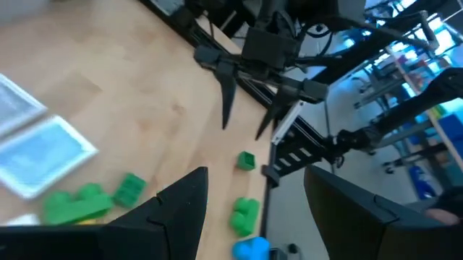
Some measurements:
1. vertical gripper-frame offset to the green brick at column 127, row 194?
down by 13 centimeters
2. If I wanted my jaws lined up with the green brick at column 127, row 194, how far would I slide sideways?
left by 15 centimeters
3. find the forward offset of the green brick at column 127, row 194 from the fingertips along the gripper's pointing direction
about 17 centimeters
